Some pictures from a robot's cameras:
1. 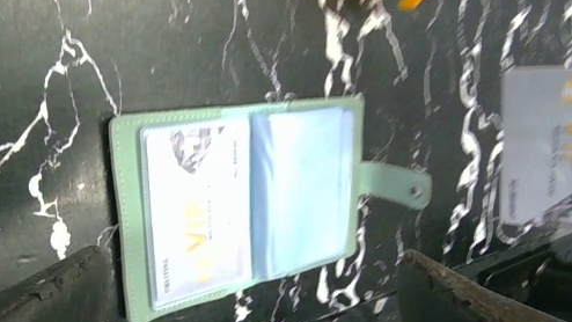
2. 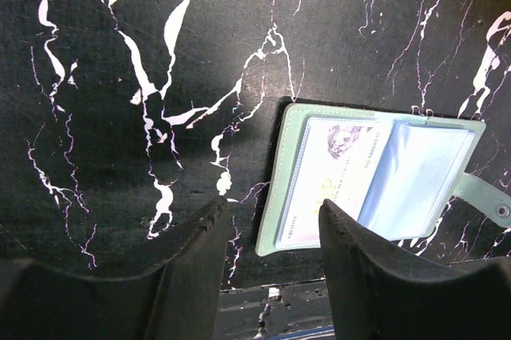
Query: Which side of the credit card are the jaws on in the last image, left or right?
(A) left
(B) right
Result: A
